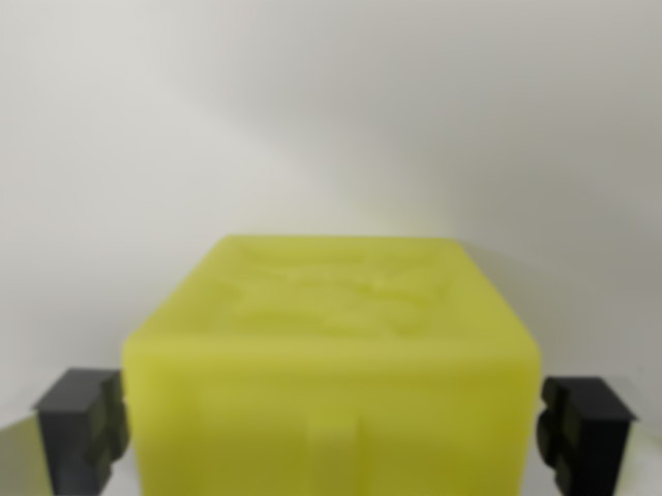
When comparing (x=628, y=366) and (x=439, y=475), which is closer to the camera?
(x=439, y=475)

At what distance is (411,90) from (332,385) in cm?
6.6

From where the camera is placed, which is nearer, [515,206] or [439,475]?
[439,475]

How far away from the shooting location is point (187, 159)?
0.113 metres

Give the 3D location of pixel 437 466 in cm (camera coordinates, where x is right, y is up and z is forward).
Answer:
(1.4, -3.1, 7.6)

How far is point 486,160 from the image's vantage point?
11.2 cm

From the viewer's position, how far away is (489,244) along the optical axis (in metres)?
0.117

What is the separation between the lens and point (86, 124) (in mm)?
111

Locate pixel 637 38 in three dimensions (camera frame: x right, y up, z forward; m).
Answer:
(0.060, 0.042, 0.106)

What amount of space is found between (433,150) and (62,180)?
0.264ft

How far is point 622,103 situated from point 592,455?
70 mm

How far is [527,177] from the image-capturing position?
113mm

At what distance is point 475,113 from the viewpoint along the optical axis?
0.110 metres

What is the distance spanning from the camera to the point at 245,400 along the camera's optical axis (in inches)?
2.85

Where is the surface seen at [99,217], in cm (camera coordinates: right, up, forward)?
(-5.3, 0.7, 11.7)

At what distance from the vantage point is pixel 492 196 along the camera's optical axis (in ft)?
0.375

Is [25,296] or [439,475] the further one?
[25,296]

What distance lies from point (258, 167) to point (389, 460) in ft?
0.217

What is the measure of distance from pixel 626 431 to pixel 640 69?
7.1cm

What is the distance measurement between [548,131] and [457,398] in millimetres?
66

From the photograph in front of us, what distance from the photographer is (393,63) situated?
107 millimetres
